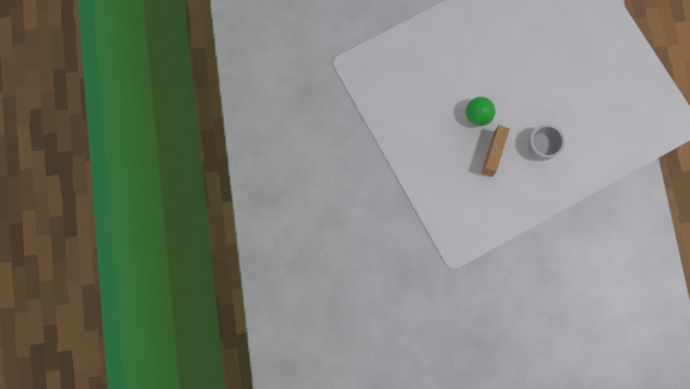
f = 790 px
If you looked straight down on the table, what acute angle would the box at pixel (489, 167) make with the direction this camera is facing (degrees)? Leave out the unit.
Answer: 20
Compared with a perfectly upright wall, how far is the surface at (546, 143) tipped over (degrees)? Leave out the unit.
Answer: 90
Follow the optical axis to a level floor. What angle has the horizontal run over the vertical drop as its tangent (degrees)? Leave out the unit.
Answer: 11
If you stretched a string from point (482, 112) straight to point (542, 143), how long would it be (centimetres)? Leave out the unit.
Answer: 11
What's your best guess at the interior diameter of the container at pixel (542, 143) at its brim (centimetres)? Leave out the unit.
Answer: 4
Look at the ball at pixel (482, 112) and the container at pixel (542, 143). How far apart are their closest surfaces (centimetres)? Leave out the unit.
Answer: 6
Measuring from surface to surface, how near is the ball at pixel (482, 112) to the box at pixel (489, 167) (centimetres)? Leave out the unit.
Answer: 1
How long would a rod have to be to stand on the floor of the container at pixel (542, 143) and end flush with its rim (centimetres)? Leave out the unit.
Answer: 3
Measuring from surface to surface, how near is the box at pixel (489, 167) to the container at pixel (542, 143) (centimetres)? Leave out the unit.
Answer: 3
